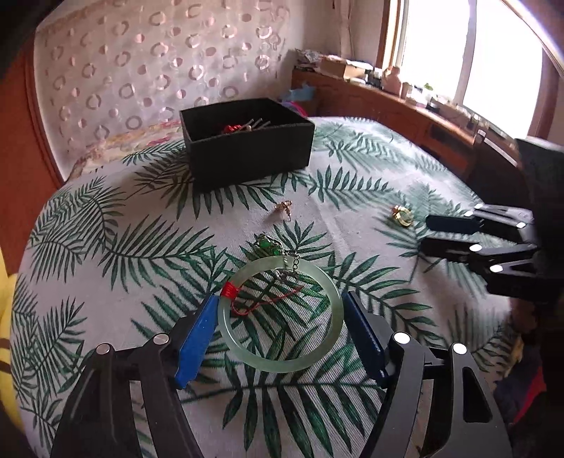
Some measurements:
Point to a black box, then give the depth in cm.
column 247, row 148, 18.6 cm
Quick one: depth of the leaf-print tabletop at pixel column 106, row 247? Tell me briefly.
Close to 15.0 cm.
